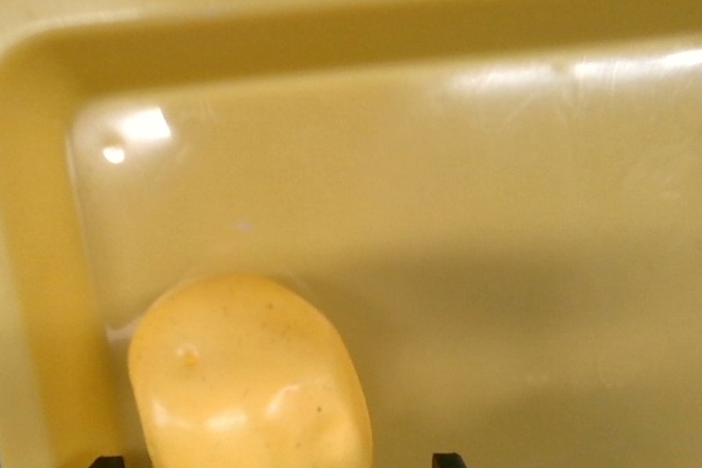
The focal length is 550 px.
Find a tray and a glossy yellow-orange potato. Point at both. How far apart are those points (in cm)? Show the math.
Tray: pixel (489, 147), depth ~ 18.0 cm
Glossy yellow-orange potato: pixel (252, 410), depth ~ 13.0 cm
Offset in the image plane ~ 10.4 cm
Depth offset = 18.0 - 13.0 = 5.0 cm
Distance = sqrt(offset in the image plane**2 + depth offset**2) = sqrt(10.4**2 + 5.0**2) = 11.5 cm
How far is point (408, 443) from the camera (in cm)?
19.0
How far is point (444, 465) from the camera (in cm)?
14.2
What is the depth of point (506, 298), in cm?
18.7
